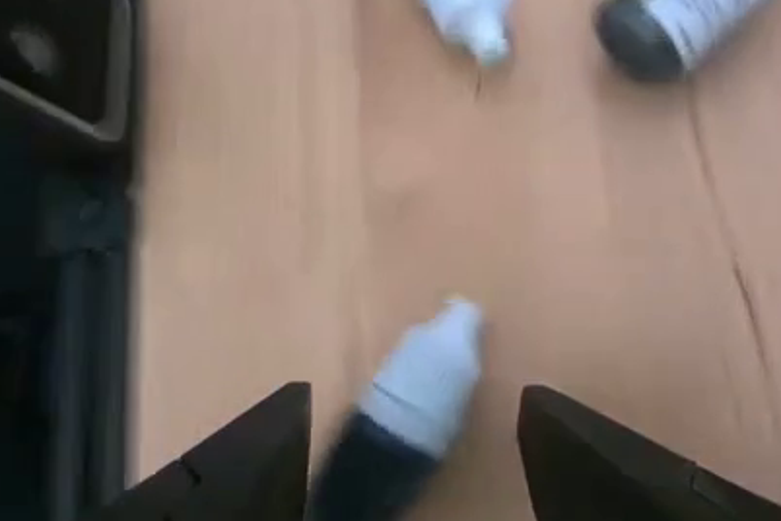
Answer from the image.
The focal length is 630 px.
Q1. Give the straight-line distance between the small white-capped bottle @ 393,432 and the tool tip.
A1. About 8 millimeters.

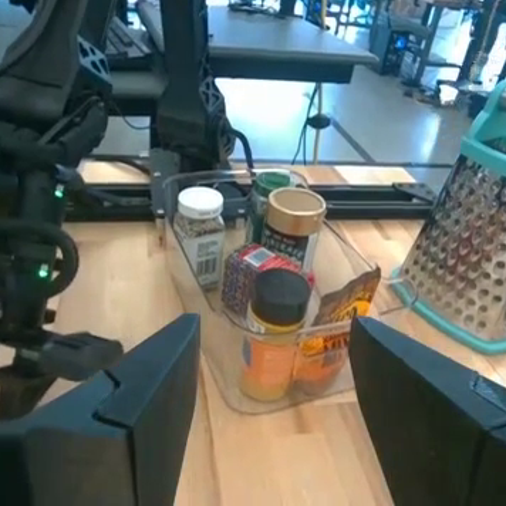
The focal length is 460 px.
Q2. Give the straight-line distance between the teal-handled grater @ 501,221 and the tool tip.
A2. About 409 millimeters.

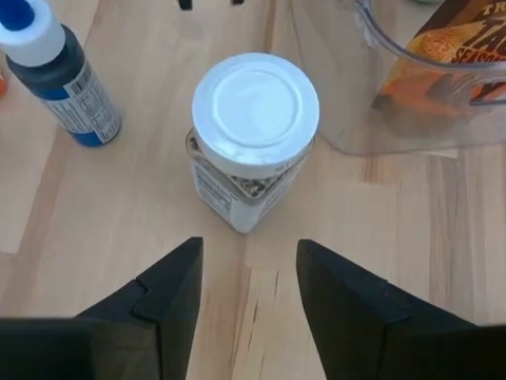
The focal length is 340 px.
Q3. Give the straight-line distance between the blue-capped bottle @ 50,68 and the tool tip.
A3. About 129 millimeters.

